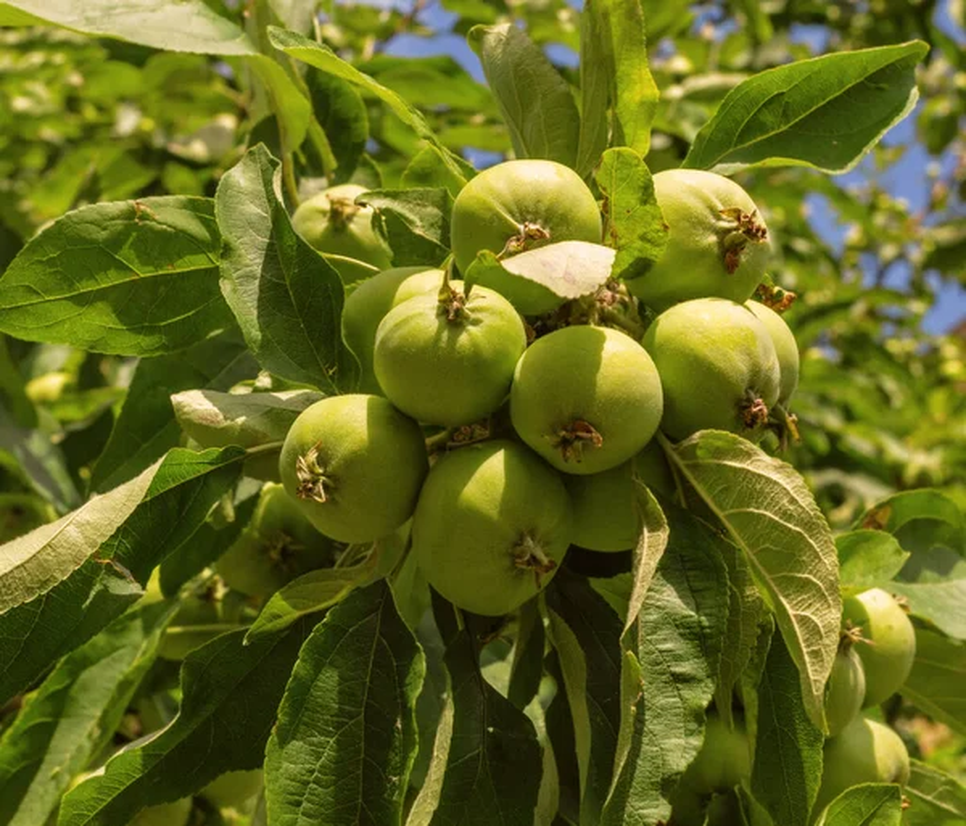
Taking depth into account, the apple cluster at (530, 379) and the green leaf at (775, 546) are 7 centimeters apart.
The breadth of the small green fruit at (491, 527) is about 4 centimeters.
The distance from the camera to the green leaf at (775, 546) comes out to 39 centimeters.
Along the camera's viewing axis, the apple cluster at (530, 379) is 38 centimeters out.
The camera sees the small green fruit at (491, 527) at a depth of 37 centimeters.
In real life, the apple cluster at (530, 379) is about 13 centimeters long.
